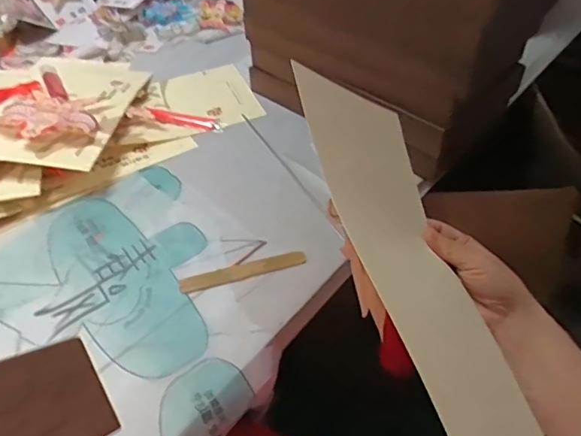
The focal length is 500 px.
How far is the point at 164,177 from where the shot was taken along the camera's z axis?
69.1 cm

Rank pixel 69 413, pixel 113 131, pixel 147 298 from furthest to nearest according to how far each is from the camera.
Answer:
pixel 113 131, pixel 147 298, pixel 69 413

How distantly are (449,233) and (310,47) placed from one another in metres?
0.37

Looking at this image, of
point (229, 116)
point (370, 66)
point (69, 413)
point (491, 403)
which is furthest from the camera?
point (229, 116)

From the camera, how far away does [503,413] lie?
0.42 m

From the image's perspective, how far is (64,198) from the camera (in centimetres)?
67.1

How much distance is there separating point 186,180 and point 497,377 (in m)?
0.46

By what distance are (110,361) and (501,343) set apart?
0.37 meters

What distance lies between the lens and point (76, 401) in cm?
19.9

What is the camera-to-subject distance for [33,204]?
65.7 cm

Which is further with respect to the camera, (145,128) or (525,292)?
(145,128)

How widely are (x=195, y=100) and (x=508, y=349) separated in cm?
61.8

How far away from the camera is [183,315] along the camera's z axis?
21.15 inches

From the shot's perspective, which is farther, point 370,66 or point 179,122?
point 179,122

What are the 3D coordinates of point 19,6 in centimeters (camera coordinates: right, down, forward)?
(-58.1, -45.4, 106.1)

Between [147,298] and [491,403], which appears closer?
[491,403]

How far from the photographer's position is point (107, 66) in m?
0.91

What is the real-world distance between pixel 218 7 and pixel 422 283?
80.2cm

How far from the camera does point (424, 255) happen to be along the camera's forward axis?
1.453 ft

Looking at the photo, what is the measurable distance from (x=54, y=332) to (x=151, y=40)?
2.124 feet

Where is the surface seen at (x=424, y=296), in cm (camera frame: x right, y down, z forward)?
(11.9, 7.0, 44.4)

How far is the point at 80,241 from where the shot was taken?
0.62 m

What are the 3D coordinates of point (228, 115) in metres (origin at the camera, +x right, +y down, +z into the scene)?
(-0.099, -0.165, 0.798)
